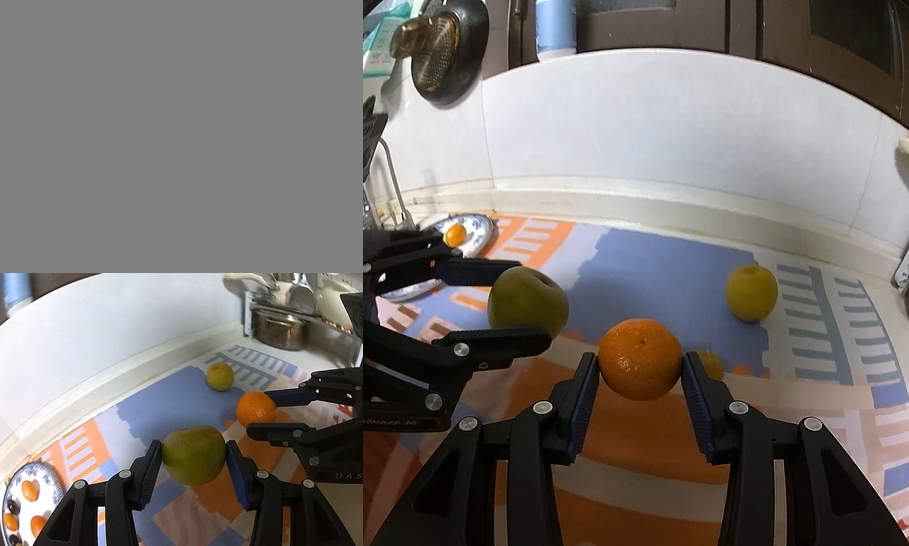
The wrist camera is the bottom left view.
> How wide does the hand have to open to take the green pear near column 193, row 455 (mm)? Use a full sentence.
A gripper closing on the green pear near column 193, row 455 needs an opening of about 47 mm.
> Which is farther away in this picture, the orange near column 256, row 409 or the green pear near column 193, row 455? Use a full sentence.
From the camera's viewpoint, the farther of the orange near column 256, row 409 and the green pear near column 193, row 455 is the orange.
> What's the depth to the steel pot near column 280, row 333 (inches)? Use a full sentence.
The distance from the camera to the steel pot near column 280, row 333 is 15.6 in.
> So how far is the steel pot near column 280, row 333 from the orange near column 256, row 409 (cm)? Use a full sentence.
The Euclidean distance from the steel pot near column 280, row 333 to the orange near column 256, row 409 measures 38.6 cm.
